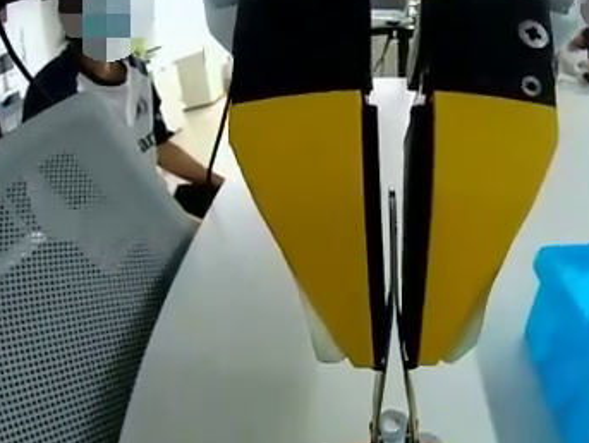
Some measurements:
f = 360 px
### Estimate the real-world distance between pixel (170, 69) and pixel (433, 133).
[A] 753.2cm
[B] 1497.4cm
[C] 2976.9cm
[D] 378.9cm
D

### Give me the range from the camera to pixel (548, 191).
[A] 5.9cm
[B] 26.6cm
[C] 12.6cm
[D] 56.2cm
B

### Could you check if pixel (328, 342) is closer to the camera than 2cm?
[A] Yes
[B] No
B

